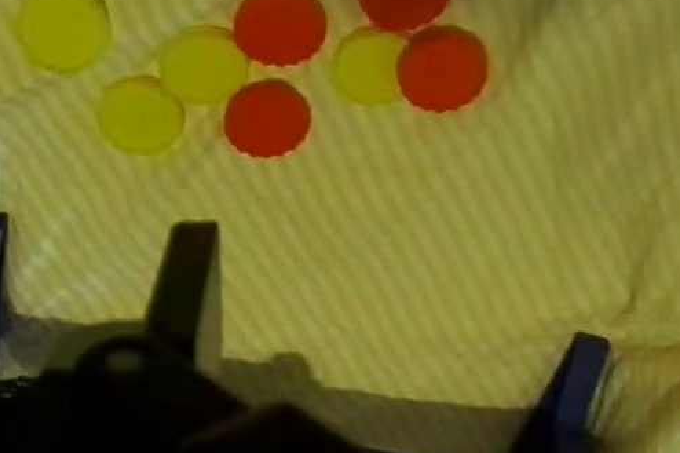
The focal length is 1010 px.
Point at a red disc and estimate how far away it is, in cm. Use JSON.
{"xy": [269, 106], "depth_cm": 37.0}
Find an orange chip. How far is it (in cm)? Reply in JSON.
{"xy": [441, 69], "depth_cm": 35.8}
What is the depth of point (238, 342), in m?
0.428
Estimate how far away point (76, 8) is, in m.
0.344
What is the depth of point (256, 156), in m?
0.382
